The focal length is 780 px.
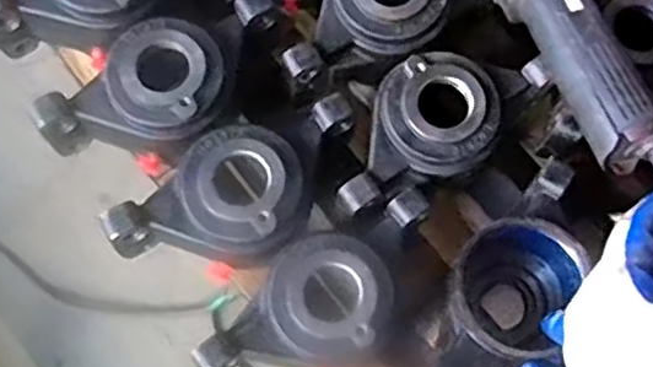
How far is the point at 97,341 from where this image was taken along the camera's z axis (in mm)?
799

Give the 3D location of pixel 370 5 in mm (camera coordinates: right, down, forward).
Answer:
(38, -156, 690)

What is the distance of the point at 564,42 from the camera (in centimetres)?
64.7

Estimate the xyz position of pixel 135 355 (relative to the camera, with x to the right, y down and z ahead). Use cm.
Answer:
(-19.4, 17.5, 79.6)

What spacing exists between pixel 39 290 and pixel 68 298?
0.032 meters

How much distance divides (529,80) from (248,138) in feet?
0.842

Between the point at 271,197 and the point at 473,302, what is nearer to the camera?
the point at 271,197

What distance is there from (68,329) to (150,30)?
0.326 m

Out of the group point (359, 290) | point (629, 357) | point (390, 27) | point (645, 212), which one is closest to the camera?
point (629, 357)

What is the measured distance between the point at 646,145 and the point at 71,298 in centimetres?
57.3

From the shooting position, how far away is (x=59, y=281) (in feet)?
2.694

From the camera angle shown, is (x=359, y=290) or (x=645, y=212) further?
(x=359, y=290)

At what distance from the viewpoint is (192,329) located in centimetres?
80.3

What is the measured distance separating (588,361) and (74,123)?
0.491 m

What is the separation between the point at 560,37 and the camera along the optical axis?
0.652 m

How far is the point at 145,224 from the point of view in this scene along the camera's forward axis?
652 mm

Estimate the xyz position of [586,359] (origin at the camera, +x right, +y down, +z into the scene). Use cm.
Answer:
(11.8, 8.0, 35.4)

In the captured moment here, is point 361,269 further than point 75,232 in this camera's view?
No

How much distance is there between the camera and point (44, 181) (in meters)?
0.853

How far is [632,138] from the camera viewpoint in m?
0.582

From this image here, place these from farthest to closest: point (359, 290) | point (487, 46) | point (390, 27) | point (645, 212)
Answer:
point (487, 46), point (390, 27), point (359, 290), point (645, 212)

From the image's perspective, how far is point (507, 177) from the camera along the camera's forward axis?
0.732 m

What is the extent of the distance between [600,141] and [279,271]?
27.3cm
